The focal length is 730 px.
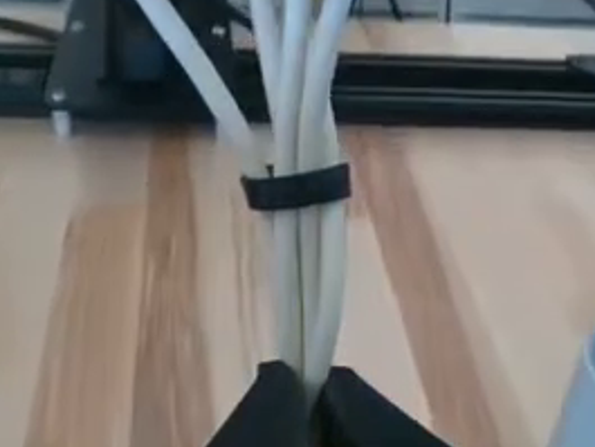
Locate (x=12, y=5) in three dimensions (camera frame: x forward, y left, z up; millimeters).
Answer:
(617, 243, 185)

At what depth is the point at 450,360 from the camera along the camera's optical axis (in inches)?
13.82

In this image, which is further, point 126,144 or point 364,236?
point 126,144

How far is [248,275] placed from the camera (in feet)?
1.259

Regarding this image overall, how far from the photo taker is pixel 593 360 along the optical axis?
265mm

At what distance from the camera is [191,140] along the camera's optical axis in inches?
18.84

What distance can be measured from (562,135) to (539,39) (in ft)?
0.449

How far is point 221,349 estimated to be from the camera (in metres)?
0.340

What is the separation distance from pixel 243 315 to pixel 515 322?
137 millimetres

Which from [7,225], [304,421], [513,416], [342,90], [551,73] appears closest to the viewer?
[304,421]

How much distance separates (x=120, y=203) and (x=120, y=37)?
118mm

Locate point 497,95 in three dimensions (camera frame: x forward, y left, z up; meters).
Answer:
(0.539, -0.141, 0.090)

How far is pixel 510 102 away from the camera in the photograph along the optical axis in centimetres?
52.9

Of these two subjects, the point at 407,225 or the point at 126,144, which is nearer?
the point at 407,225

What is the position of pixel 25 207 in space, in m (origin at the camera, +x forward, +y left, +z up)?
(0.407, 0.155, 0.009)

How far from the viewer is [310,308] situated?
97 mm

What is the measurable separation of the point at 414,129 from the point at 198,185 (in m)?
0.165

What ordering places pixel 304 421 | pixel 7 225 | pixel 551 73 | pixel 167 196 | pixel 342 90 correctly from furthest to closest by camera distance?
pixel 551 73
pixel 342 90
pixel 167 196
pixel 7 225
pixel 304 421

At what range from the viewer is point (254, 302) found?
0.367m

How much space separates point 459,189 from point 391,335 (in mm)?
140

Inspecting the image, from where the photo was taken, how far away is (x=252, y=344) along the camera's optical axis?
0.345m

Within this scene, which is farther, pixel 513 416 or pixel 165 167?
pixel 165 167

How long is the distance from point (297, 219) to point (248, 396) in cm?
2.4
